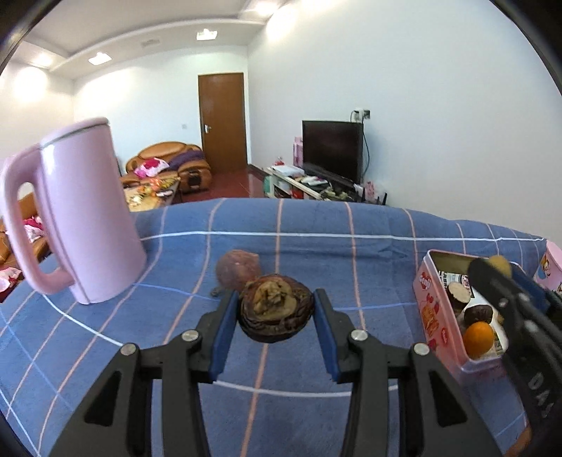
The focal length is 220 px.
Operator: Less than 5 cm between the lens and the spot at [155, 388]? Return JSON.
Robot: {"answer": false}
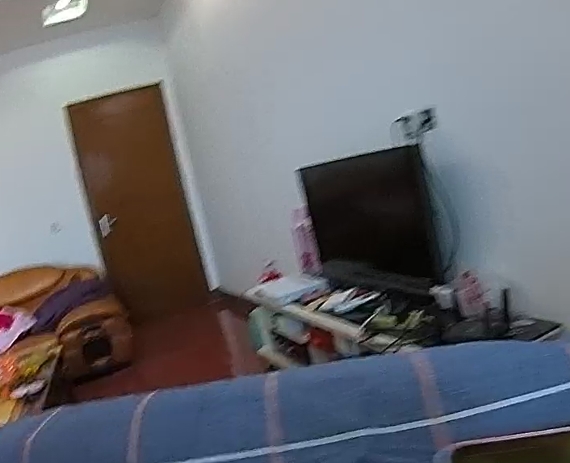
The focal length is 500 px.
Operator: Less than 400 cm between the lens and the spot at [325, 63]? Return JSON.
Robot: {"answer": true}
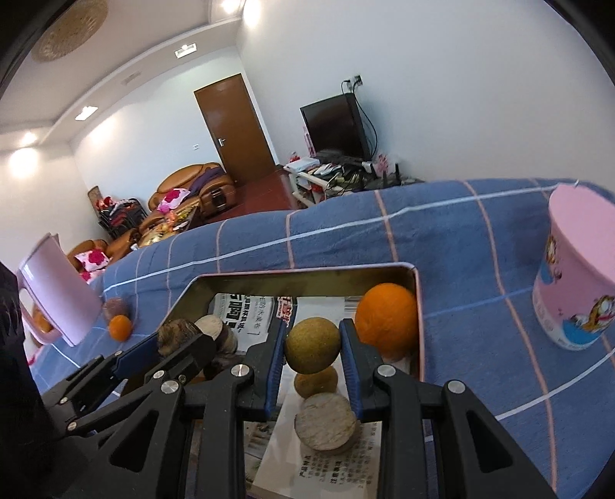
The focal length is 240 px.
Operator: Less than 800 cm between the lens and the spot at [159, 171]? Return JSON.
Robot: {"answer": true}
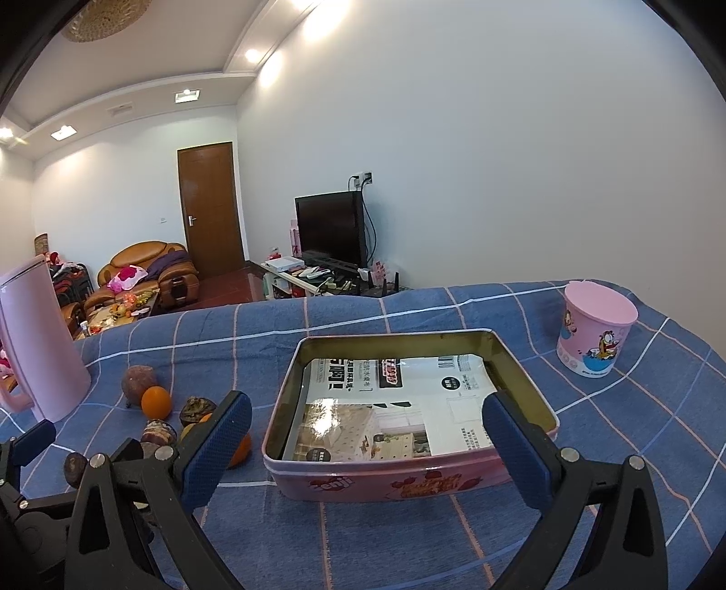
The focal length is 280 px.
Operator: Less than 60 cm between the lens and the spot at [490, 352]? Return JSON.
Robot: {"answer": true}
